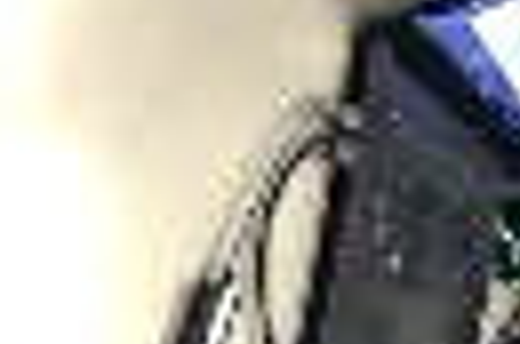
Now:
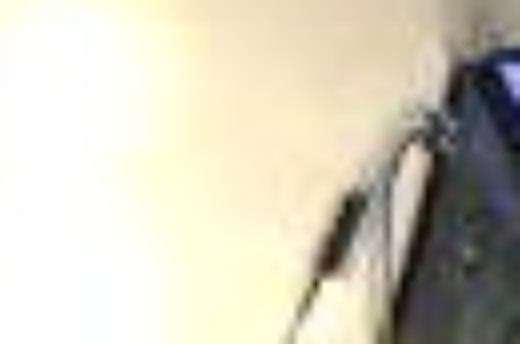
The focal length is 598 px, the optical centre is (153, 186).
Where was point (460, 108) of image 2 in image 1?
[367, 88]
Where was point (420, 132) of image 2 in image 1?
[312, 140]
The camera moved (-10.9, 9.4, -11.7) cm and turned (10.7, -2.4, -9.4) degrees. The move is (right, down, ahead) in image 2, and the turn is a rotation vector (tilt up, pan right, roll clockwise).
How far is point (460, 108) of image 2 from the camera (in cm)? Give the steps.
In image 1: (367, 88)
Lens distortion: too large to triangulate
Depth by eye ≈ 46.8 cm
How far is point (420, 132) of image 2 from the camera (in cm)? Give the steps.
In image 1: (312, 140)
Lens distortion: too large to triangulate
Depth by eye ≈ 43.9 cm
